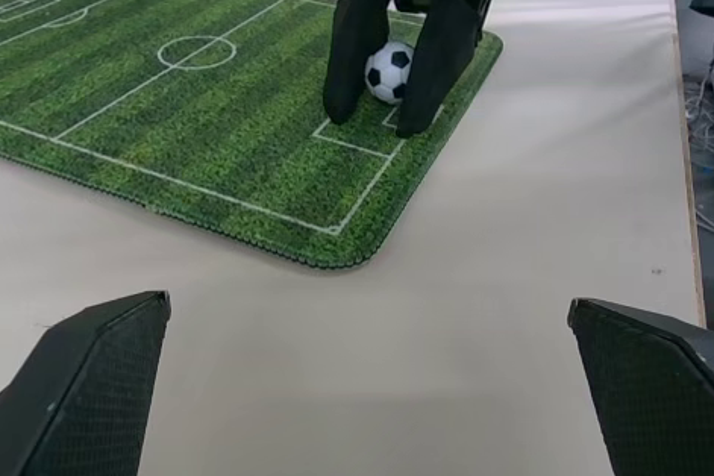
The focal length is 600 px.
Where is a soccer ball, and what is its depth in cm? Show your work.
Location: (390, 67)
Edge pixels: (381, 100), (393, 42)
Apparent span = √((393 − 381)² + (100 − 42)²) = 59 px
Physical span ≈ 2.2 cm
Depth = focal length × physical span ÷ apparent span = 600 × 2.2 ÷ 59 = 22.4 cm
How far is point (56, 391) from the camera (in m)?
0.065
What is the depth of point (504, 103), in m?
0.243
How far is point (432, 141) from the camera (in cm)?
21.7
